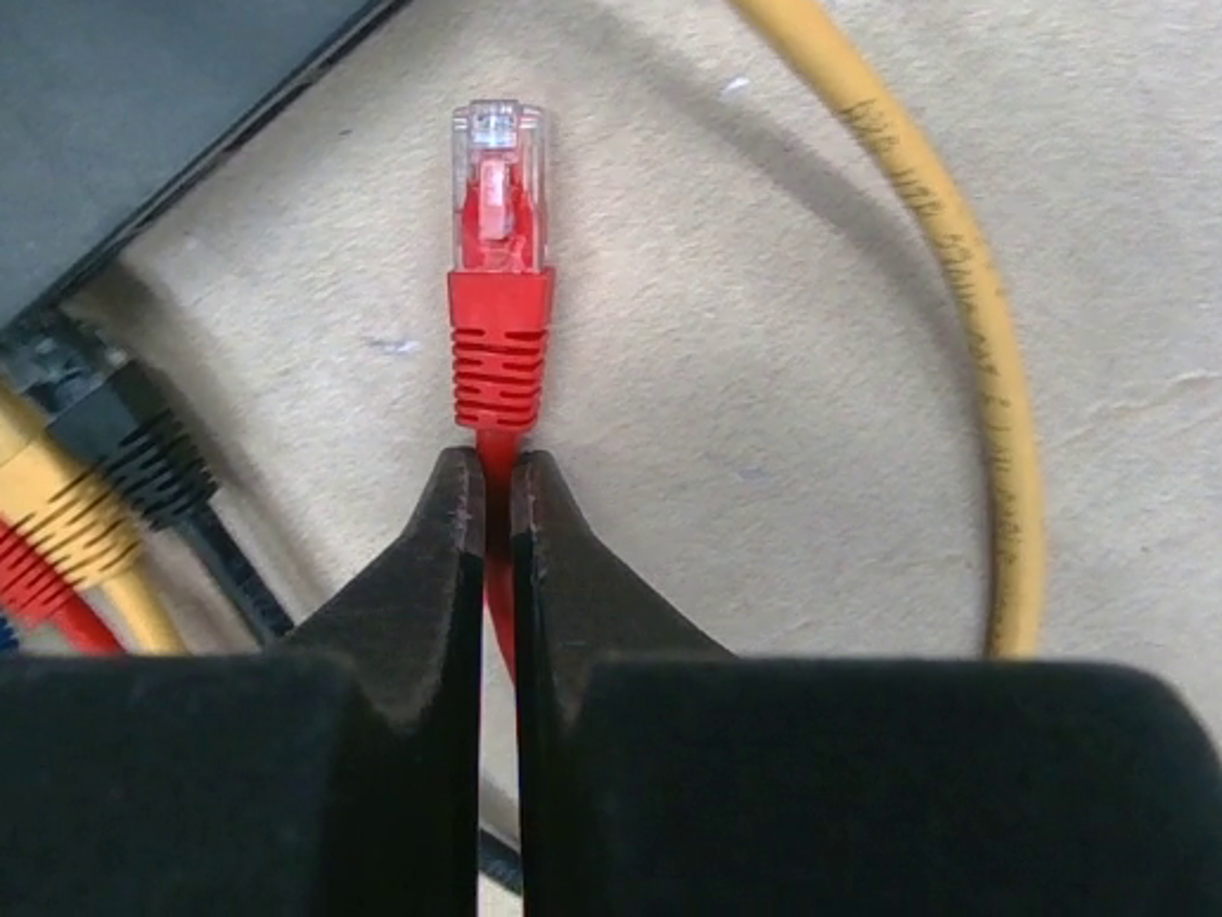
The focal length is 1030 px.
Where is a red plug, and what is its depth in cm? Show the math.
Location: (503, 278)
Endpoints: (455, 388), (541, 388)
Size in pixels = 541 - 455 = 86 px
True size ≈ 1.2 cm
Depth = focal length * true size / size in pixels = 1030 * 1.2 / 86 = 14.4 cm
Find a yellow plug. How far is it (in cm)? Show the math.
Location: (55, 503)
Endpoints: (35, 549), (103, 483)
Size in pixels = sqrt((103 - 35)^2 + (549 - 483)^2) = 95 px
True size ≈ 1.4 cm
Depth = focal length * true size / size in pixels = 1030 * 1.4 / 95 = 15.2 cm
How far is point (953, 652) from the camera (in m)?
0.158
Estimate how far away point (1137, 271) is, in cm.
13.8
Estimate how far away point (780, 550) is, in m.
0.155
